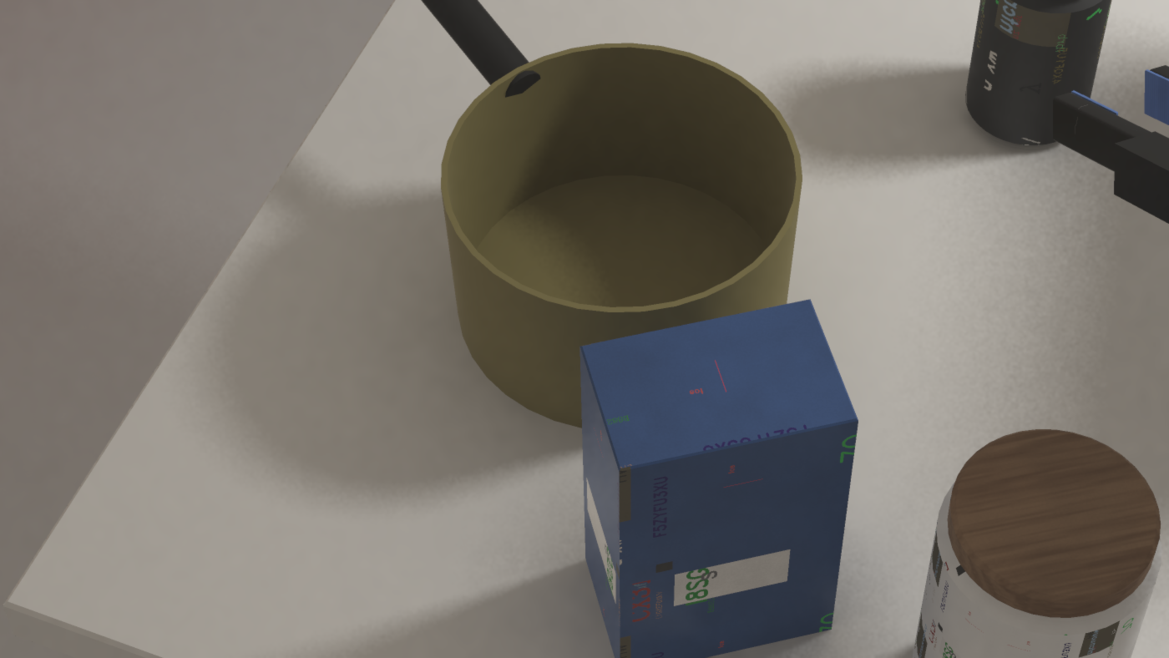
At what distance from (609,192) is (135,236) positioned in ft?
3.638

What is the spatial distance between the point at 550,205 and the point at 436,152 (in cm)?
7.4

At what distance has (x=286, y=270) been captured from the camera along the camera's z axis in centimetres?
119.9

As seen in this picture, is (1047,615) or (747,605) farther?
(747,605)

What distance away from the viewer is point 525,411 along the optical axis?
114.2 cm

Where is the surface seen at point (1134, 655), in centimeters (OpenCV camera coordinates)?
(24.5, 14.6, 105.3)

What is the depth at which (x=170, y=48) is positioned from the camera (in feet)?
7.860

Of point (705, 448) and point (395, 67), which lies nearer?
point (705, 448)

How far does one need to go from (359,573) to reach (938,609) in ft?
0.919

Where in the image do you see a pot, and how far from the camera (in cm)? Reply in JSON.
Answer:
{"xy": [606, 202], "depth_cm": 121.9}

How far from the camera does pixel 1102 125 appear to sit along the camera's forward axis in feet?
3.165

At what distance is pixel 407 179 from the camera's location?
123.6 centimetres

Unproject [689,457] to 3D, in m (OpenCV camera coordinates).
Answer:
(0.041, 0.050, 0.928)

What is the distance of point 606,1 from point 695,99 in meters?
0.163

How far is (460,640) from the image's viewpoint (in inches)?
41.86

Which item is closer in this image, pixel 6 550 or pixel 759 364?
pixel 759 364

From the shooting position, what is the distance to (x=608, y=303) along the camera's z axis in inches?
46.34

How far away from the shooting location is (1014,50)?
1.189 meters
